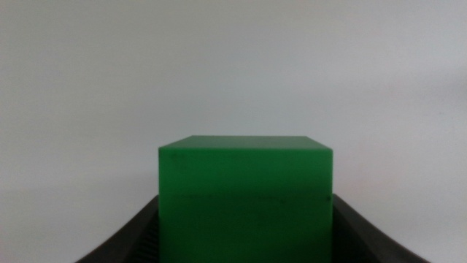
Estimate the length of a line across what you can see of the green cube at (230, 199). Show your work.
Physical span ≈ 5.0 cm
Edges: (159, 199), (330, 199)
Span in pixels = 330 − 159 = 171 px
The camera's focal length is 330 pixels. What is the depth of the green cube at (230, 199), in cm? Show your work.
Distance = focal length × physical span / span in pixels = 330 × 5.0 / 171 = 9.6 cm
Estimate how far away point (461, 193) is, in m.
0.23
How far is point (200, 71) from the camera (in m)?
0.24
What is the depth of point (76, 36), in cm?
23.9
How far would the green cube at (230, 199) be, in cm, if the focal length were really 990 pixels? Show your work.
Distance = focal length × physical span / span in pixels = 990 × 5.0 / 171 = 28.9 cm
